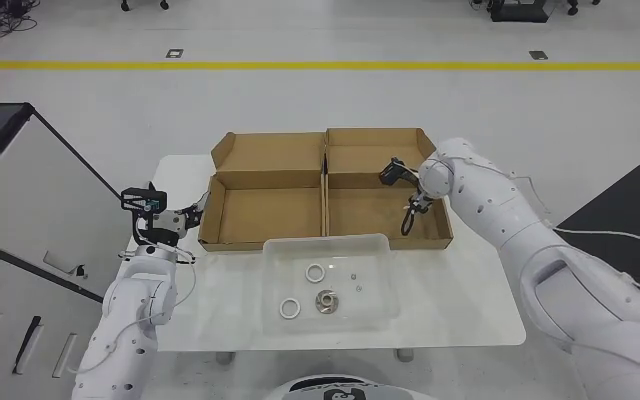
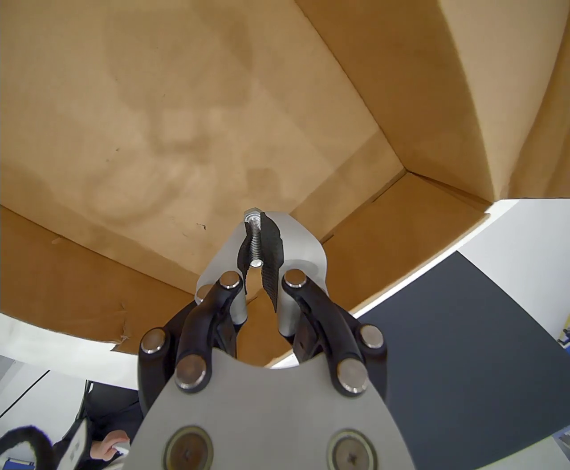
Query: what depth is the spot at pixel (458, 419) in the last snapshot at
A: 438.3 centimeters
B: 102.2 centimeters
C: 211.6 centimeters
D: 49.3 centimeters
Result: D
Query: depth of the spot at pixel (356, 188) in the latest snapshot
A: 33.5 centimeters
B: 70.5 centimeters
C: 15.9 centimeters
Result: C
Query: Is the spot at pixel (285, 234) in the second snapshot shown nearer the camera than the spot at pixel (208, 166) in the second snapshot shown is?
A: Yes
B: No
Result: A
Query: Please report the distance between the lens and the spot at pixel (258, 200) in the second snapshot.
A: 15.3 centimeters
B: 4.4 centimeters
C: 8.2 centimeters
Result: A
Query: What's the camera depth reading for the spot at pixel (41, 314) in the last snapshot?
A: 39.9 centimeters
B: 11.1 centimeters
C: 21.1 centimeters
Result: B
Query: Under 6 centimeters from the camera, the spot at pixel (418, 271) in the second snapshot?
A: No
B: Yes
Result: A
